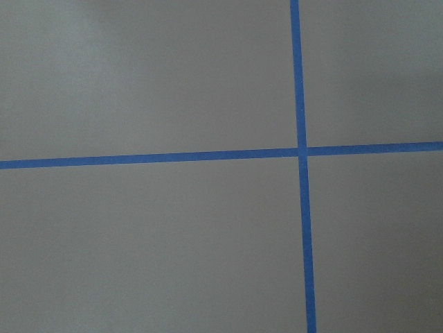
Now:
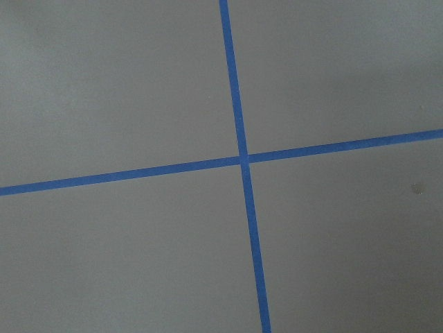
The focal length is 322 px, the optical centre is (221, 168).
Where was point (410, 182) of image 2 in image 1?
out of view
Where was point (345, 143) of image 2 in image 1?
[409, 145]
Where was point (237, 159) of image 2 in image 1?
[296, 151]
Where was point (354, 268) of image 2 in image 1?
[407, 273]
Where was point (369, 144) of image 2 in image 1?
[434, 148]
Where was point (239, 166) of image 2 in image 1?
[296, 158]
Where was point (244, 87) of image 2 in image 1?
[308, 78]
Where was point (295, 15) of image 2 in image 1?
[367, 10]
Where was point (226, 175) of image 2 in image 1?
[283, 166]
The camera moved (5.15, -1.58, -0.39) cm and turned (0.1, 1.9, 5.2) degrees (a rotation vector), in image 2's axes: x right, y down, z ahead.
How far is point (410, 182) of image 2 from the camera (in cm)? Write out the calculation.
Same point in image 1: out of view, so can't triangulate
Depth by eye ~ 36.0 cm
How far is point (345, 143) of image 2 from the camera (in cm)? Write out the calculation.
Same point in image 1: (409, 145)
Lens distortion: small
Without the rotation = (409, 145) rotated by (-0.1, -1.9, -5.2) degrees = (392, 130)
Disparity in x = 392 - 345 = 47 px
Pixels from centre = 392 - 221 = 171 px
Depth = (focal length * move right - pixels from centre * move ahead) / disparity = (322 * 5.15 - 171 * (-0.39)) / 47 = (1658.3 - (-66.69)) / 47 = 1724.99 / 47 = 36.7 cm
